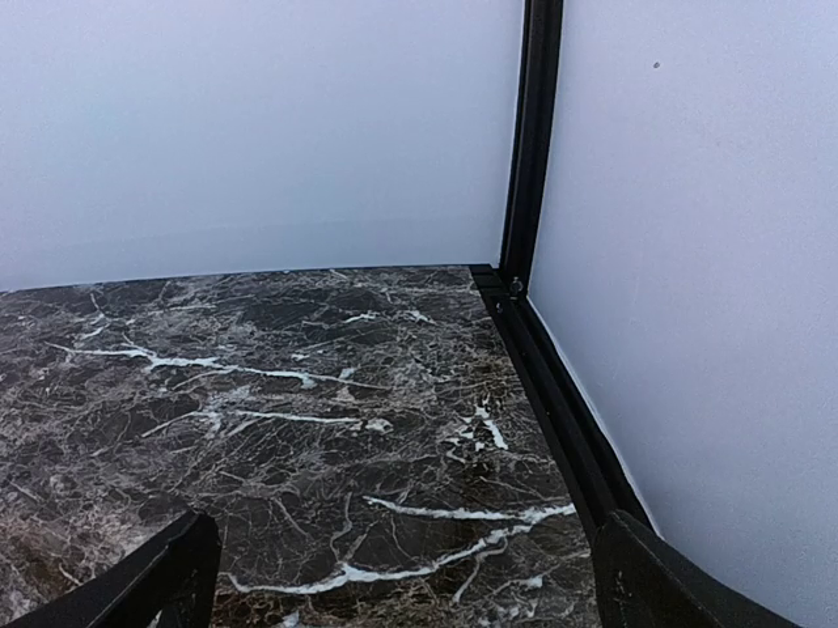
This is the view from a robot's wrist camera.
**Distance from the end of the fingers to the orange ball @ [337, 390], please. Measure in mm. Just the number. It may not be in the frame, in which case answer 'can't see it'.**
can't see it

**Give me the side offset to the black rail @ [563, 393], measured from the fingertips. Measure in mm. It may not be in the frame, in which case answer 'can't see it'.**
right by 131

